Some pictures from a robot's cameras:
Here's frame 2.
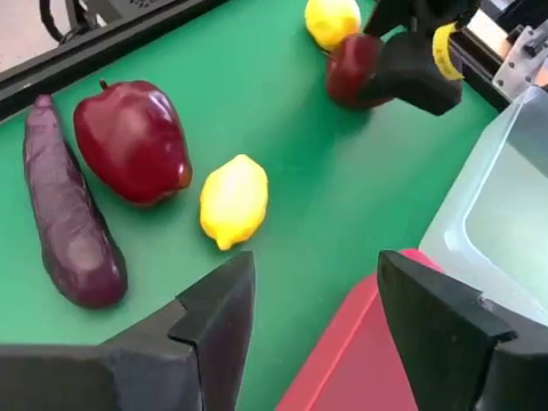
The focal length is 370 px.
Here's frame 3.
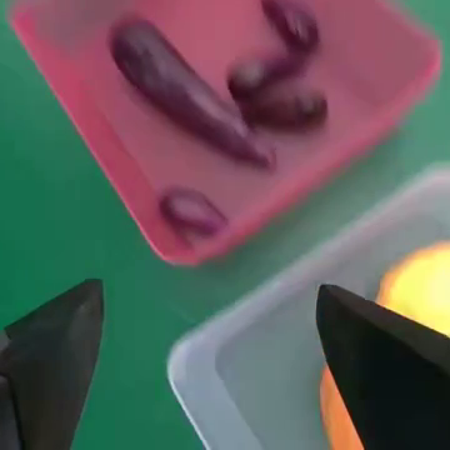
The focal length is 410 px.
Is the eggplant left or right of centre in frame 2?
left
